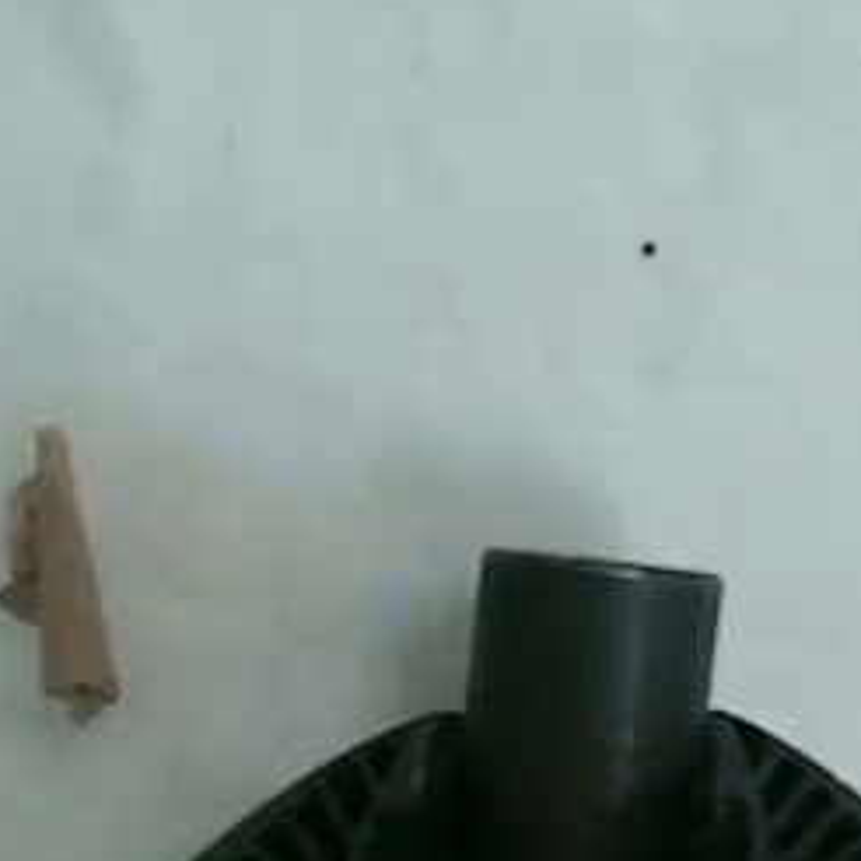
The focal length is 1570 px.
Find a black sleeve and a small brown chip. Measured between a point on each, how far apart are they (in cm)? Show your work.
Black sleeve: at (586, 754), depth ≈ 11.4 cm
Small brown chip: at (57, 579), depth ≈ 12.1 cm
Gap across the image ≈ 4.2 cm
Depth gap = 12.1 − 11.4 = 0.7 cm
Total distance = √(gap across the image² + depth gap²) = √(4.2² + 0.7²) = 4.3 cm
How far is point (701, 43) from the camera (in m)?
0.122
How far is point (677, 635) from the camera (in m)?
0.115
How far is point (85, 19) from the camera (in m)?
0.117
